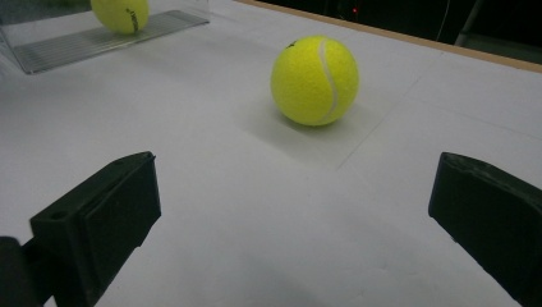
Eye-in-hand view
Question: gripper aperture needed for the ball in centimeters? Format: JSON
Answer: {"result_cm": 6.1}

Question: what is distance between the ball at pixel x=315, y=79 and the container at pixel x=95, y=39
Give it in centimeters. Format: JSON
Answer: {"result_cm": 29.4}

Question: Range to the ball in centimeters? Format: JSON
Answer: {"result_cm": 18.2}

